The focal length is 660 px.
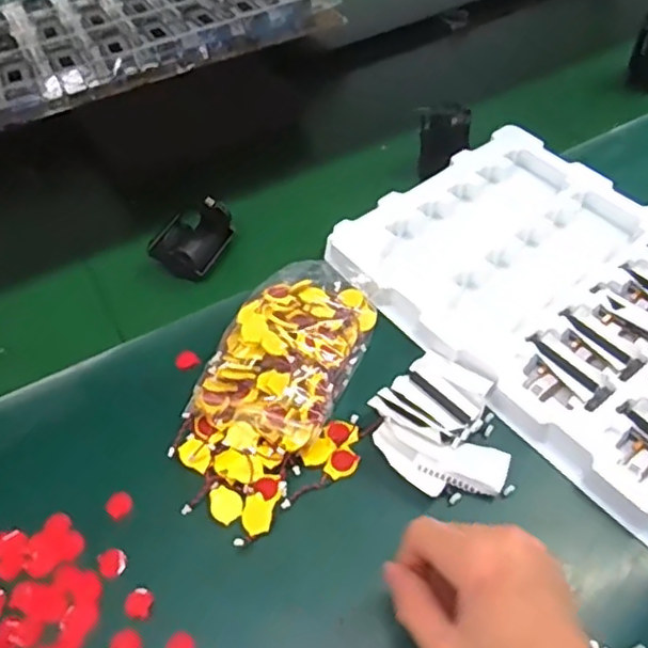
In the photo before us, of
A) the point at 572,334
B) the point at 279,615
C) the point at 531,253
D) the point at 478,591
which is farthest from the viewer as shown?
the point at 531,253

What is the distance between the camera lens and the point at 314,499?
1.458 ft

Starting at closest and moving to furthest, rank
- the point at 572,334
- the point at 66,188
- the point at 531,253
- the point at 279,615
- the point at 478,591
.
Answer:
the point at 478,591, the point at 279,615, the point at 572,334, the point at 531,253, the point at 66,188

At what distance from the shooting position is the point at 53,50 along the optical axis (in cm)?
76.4

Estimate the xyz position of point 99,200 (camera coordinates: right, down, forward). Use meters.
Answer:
(-0.239, -0.132, 0.690)

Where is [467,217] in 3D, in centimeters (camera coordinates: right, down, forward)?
(12.8, -9.7, 59.0)

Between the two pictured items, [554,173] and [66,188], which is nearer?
[554,173]

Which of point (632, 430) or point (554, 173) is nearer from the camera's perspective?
point (632, 430)

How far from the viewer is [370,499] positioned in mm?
446

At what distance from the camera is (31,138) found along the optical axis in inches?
27.44

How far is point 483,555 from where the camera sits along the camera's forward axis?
32.3 centimetres

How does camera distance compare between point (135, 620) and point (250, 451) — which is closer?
point (135, 620)

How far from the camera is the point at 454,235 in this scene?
0.58m

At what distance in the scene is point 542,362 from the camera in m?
0.49

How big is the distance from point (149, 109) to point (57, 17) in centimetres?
24.6

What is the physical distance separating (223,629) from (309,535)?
0.07 metres

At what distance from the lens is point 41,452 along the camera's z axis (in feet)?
1.53

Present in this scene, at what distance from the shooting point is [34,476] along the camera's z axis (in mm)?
456

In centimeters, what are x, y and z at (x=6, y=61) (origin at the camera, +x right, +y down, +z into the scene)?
(-37.5, -31.0, 74.9)

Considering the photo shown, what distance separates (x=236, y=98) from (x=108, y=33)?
0.21m

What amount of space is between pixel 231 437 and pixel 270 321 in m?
0.09

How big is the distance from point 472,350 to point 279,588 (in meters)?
0.21

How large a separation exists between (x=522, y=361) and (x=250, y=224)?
0.895ft
